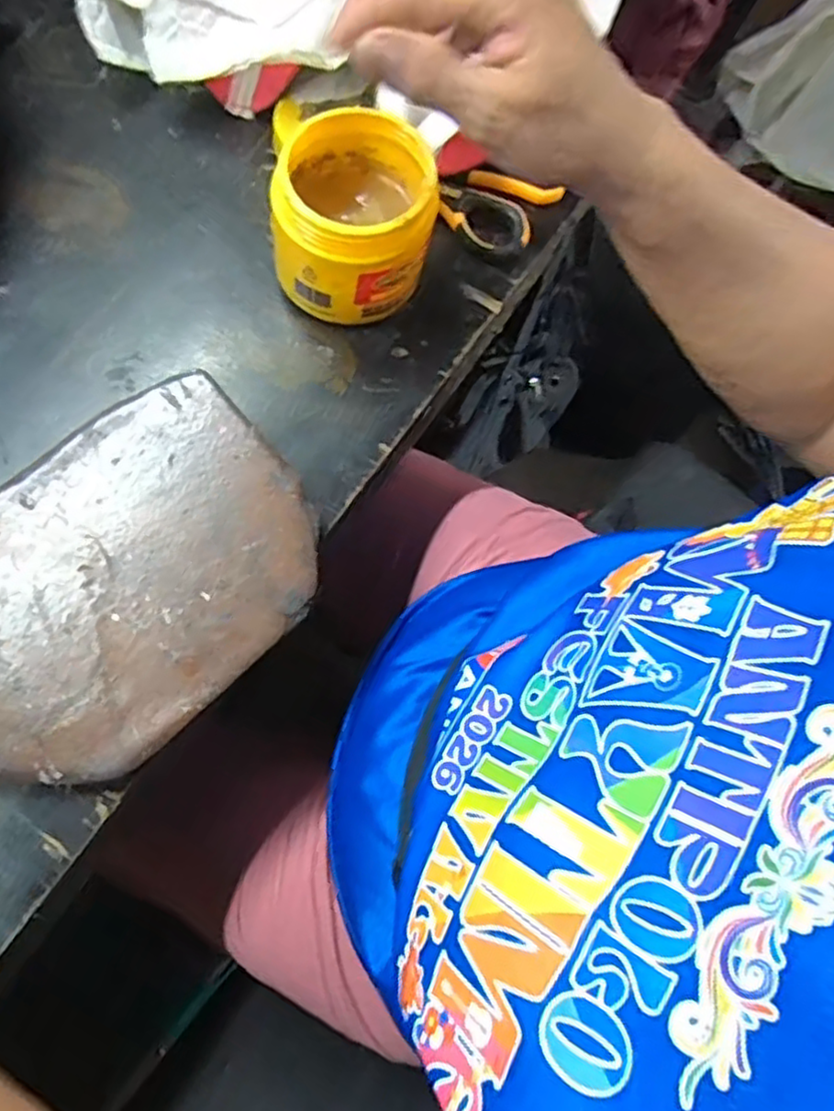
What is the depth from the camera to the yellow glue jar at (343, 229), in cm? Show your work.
Opposite edges: (350, 107), (350, 326)
Actual size parallel to the image plane: about 13.4 cm
Size in pixels = 326 - 107 = 219 px
Focal length: about 680 px
Depth = focal length * actual size / size in pixels = 680 * 13.4 / 219 = 41.6 cm
